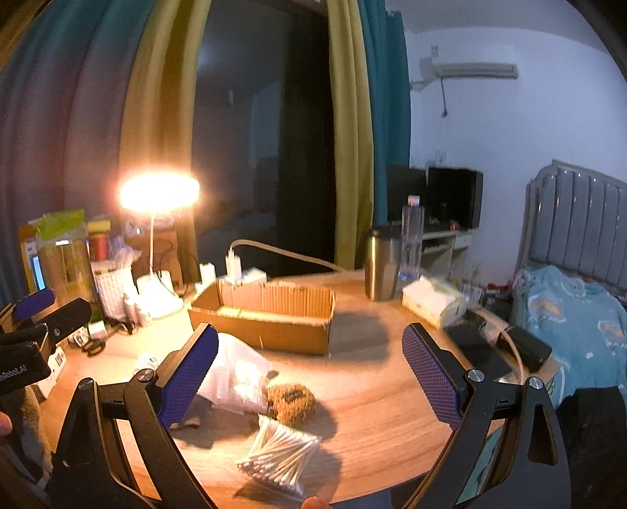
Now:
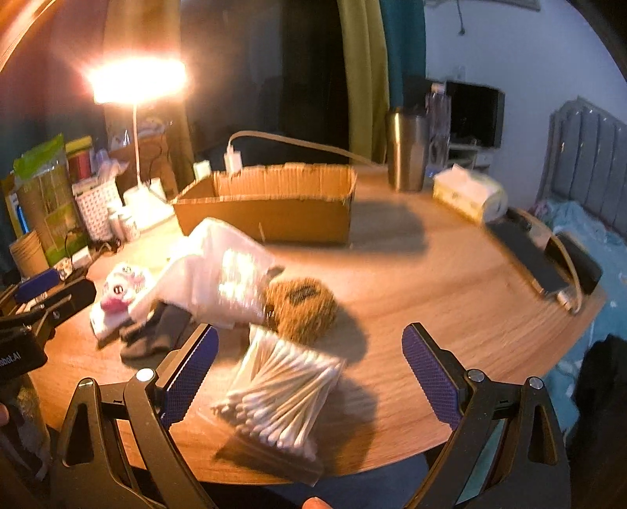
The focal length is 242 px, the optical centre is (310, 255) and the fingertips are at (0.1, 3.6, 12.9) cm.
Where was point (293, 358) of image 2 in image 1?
[288, 435]
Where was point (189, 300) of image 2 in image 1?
[212, 394]
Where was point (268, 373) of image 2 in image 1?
[273, 444]
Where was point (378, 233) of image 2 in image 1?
[351, 342]
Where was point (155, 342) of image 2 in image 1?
[187, 420]
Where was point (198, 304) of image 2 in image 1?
[221, 398]
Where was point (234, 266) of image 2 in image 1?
[245, 373]
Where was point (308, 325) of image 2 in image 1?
[297, 416]
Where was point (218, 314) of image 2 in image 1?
[234, 405]
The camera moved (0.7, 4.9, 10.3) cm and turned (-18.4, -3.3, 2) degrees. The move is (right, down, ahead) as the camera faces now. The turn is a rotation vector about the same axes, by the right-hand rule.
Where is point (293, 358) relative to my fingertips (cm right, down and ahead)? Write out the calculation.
Same point in image 1: (288, 435)
Lens distortion: too large to triangulate
Depth ≈ 14.9 cm
Right of the camera ≈ -1.1 cm
Down from the camera ≈ 6.7 cm
Offset = (right, down, depth) − fingertips = (-1.1, 6.7, 14.9) − (0.1, 3.6, 12.9) = (-1.2, 3.1, 2.0) cm
Between the fingers? no
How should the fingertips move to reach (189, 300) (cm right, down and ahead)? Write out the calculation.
Same point in image 1: (212, 394)
Lens distortion: too large to triangulate
Depth ≈ 19.4 cm
Right of the camera ≈ -10.8 cm
Down from the camera ≈ 4.0 cm
Offset = (right, down, depth) − fingertips = (-10.8, 4.0, 19.4) − (0.1, 3.6, 12.9) = (-10.9, 0.4, 6.5) cm
Between the fingers? no
